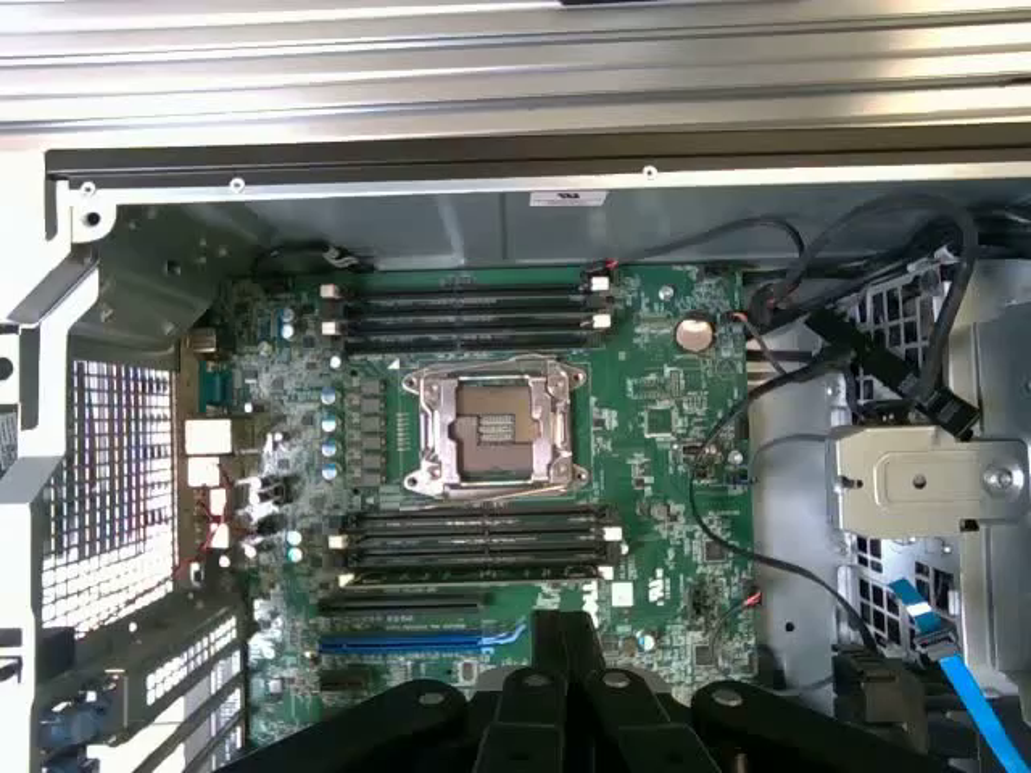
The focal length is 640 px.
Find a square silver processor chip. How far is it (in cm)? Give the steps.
Pixel: (495, 419)
Edges: (421, 429), (571, 427)
Apparent size = sqrt((571 - 421)^2 + (429 - 427)^2) = 150 px
True size ≈ 8.3 cm
Depth = focal length * true size / apparent size = 640 * 8.3 / 150 = 35.4 cm
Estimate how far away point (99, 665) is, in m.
0.249
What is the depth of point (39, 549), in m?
0.209
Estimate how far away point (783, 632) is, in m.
0.365
